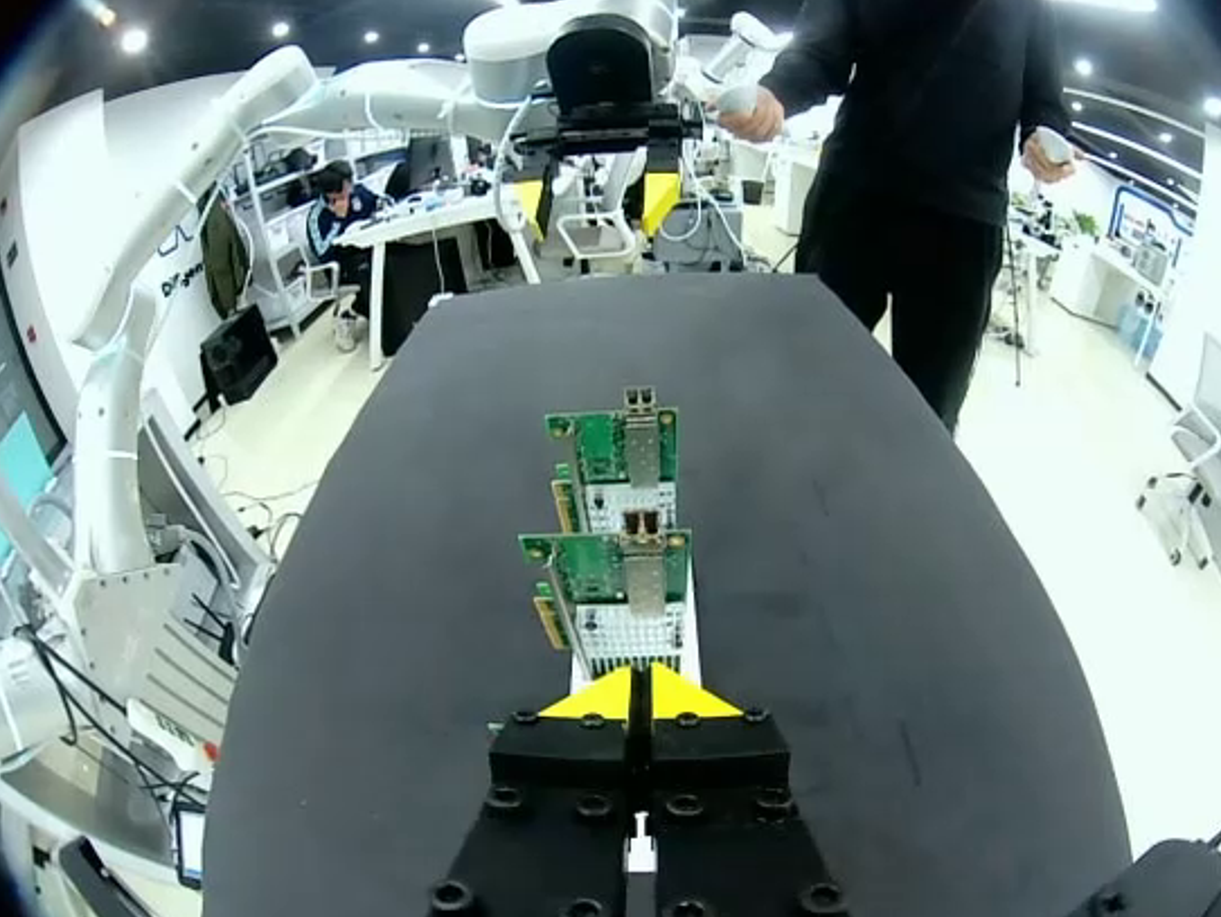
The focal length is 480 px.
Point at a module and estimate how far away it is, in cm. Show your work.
Location: (618, 474)
Opposite edges: (561, 462), (676, 457)
Apparent size = √((676 - 561)² + (462 - 457)²) = 115 px
Physical size ≈ 5.3 cm
Depth = focal length × physical size / apparent size = 480 × 5.3 / 115 = 22.1 cm
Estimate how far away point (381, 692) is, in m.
0.27
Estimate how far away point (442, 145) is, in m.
1.92
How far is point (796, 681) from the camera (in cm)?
27.2
